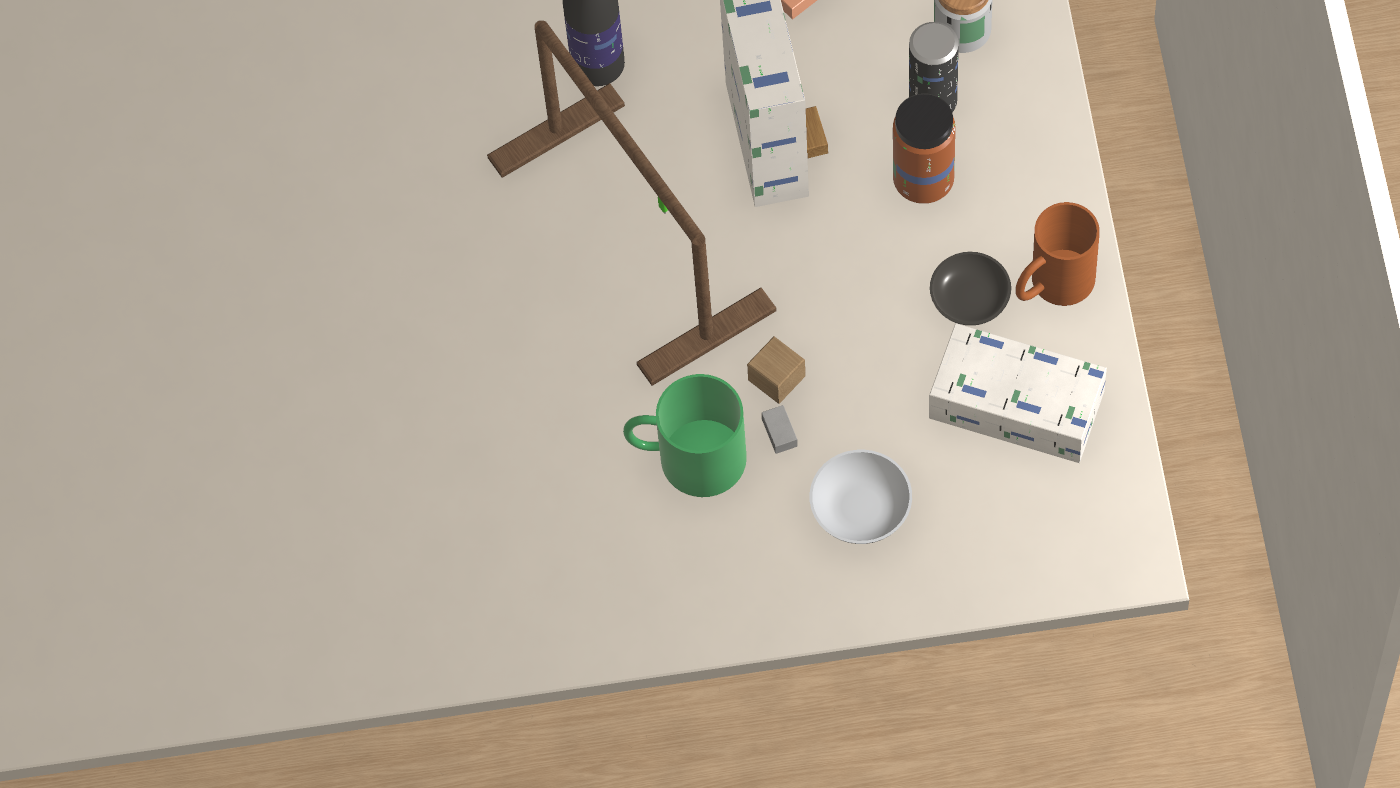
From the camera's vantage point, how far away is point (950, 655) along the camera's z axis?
221.33 inches

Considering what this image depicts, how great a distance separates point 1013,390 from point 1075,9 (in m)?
1.367

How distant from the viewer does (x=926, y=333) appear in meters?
4.850

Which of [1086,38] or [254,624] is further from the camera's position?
[1086,38]

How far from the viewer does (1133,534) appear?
15.552 ft

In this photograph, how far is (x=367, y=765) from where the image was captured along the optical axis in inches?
220.10

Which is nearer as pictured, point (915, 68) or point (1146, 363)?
point (915, 68)

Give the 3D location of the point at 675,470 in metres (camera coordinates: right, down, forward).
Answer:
(-0.026, 0.080, 4.739)

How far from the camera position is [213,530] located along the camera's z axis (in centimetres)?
478.5

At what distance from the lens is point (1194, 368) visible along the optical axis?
577.7 cm

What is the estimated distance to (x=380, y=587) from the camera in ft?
15.580

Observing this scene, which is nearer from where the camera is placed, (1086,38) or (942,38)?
(942,38)

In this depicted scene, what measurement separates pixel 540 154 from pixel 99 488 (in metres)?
0.608

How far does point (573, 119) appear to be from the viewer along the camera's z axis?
4.965 meters

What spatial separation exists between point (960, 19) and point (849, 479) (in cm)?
53.6

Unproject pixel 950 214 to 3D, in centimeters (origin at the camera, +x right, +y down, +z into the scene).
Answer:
(27.2, -19.5, 491.0)

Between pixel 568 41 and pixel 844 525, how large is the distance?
2.072 feet
